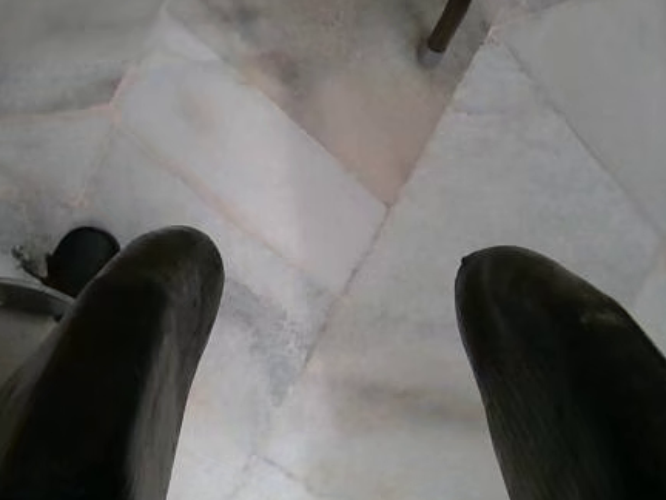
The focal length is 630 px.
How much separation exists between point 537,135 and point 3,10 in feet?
1.887

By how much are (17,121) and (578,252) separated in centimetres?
62.7

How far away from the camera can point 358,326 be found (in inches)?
26.36

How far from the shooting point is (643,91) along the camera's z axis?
736 mm

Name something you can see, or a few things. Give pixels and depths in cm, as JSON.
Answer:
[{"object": "tiled floor", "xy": [298, 172], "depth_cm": 63.7}]

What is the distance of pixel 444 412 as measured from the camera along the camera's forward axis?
0.705 m

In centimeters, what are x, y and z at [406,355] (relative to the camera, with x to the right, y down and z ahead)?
(7.8, 11.6, 68.6)

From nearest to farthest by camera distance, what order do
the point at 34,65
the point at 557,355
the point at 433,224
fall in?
the point at 557,355, the point at 34,65, the point at 433,224

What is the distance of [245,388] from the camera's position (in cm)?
64.5

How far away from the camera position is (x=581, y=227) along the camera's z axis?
0.731 metres

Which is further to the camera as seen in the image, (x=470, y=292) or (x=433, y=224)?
(x=433, y=224)

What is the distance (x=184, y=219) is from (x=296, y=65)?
198 mm

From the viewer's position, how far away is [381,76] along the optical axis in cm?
64.9

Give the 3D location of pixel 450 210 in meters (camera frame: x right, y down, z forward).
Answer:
(0.128, -0.044, 0.684)

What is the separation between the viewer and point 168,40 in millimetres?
589

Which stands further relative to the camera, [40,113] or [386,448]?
[386,448]

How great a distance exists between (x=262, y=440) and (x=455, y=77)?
0.444 meters

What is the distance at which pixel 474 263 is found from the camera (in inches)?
4.04
